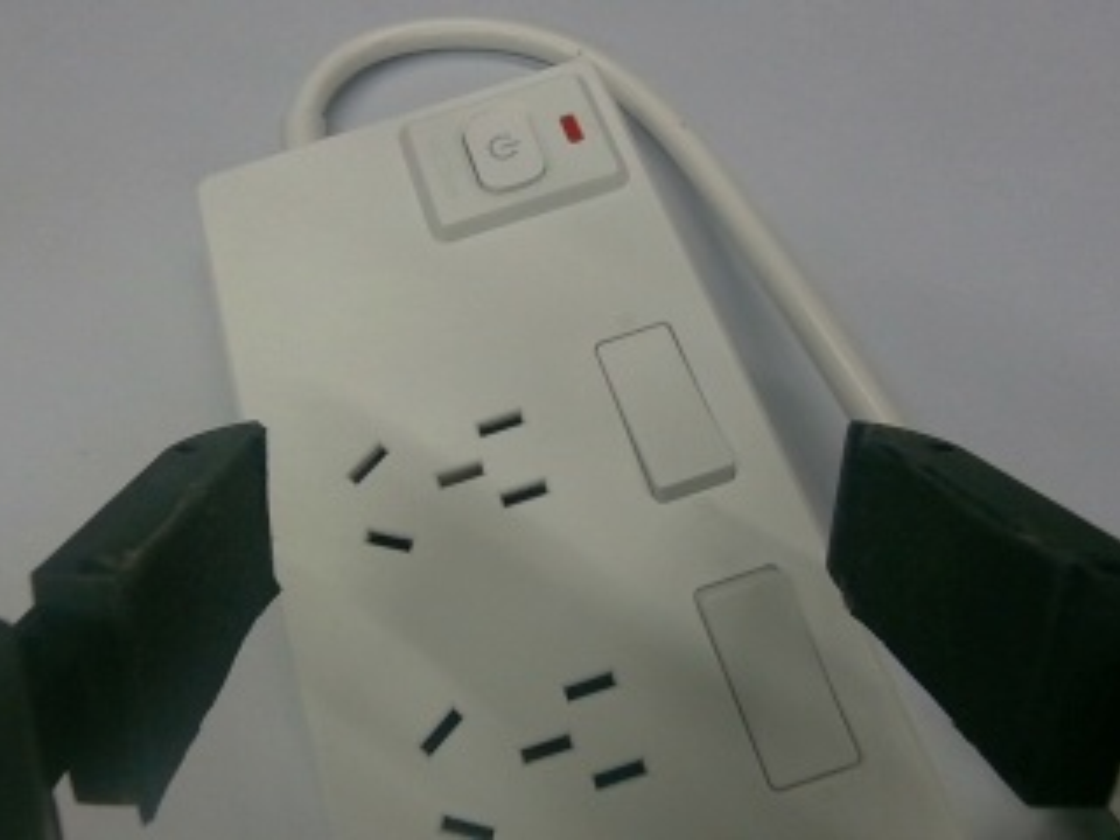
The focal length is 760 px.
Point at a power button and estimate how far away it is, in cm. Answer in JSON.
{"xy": [502, 141], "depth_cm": 14.4}
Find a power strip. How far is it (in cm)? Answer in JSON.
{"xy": [589, 666], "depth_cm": 11.3}
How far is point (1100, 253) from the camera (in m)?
0.154
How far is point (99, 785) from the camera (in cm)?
6.6
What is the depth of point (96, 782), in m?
0.066
